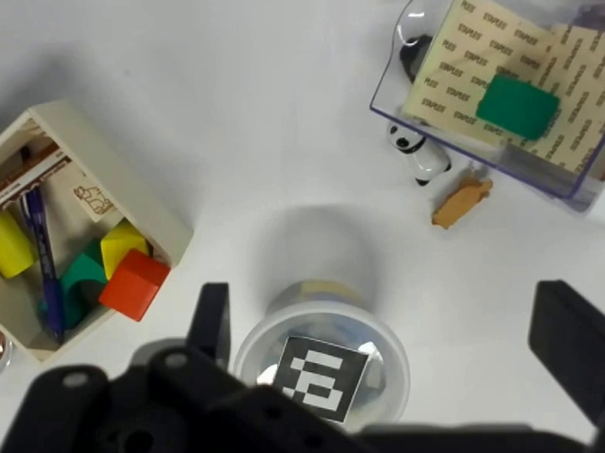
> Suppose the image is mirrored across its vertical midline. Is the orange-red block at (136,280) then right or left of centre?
right
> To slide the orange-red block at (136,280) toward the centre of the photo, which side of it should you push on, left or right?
left
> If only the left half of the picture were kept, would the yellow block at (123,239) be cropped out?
no
